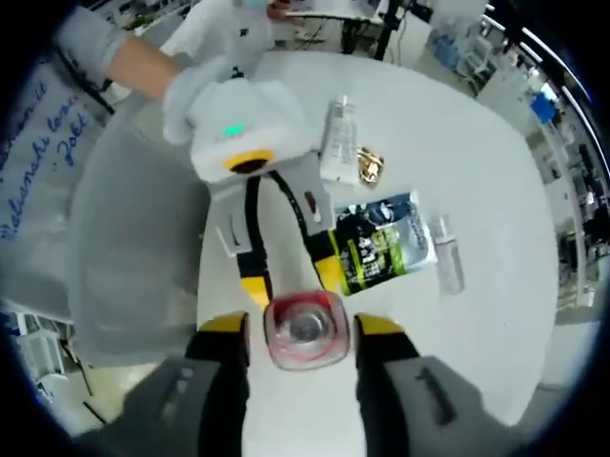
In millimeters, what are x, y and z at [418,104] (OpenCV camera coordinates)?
(280, -298, 355)

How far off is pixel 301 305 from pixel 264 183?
22.6 cm

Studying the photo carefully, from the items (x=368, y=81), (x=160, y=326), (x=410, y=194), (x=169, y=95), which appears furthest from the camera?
(x=368, y=81)

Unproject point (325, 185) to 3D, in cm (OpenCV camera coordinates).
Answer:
(3.3, -6.1, 28.3)

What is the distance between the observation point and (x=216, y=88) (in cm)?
7.9

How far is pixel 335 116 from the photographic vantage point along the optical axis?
0.960ft

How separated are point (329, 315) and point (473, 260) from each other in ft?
1.10

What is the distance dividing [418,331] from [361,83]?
50.7 centimetres

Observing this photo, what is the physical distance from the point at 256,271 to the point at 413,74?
0.66 m

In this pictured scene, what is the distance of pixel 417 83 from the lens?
1.266 ft

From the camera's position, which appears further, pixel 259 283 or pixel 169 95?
pixel 259 283

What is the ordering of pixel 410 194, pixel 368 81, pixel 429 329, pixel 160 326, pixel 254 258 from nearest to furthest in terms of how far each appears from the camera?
pixel 254 258, pixel 160 326, pixel 429 329, pixel 410 194, pixel 368 81

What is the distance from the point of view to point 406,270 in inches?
9.78

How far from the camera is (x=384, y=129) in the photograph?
32.1cm

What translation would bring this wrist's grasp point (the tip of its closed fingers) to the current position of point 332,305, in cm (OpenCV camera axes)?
(0.3, -1.8, -3.8)

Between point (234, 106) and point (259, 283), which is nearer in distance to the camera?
point (234, 106)

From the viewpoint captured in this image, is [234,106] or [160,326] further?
[160,326]

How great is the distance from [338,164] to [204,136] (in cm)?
21.9

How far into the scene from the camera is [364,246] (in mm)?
257

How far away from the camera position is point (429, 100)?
365 millimetres

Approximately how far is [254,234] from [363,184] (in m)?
0.19

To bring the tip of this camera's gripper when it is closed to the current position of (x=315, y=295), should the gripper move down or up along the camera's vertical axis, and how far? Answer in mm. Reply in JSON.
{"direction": "up", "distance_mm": 23}

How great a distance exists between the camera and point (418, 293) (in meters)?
0.24

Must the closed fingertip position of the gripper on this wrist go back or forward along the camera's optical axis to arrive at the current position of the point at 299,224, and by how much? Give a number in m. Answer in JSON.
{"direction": "forward", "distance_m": 0.033}

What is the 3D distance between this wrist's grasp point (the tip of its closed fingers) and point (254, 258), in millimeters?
67

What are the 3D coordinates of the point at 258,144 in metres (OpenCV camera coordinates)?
(-0.021, -0.039, 0.086)

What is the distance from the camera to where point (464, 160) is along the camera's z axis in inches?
12.41
